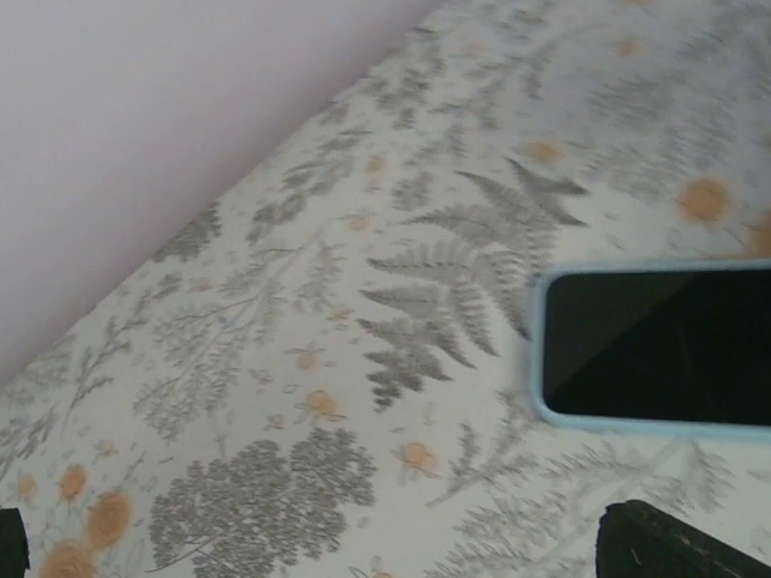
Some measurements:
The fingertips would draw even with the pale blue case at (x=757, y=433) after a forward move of 12.6 cm.
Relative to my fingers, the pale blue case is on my right.
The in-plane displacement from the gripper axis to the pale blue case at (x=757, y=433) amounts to 17.7 cm right and 6.9 cm down.
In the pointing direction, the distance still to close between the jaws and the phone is 15.0 cm.
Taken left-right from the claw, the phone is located 17.6 cm right.
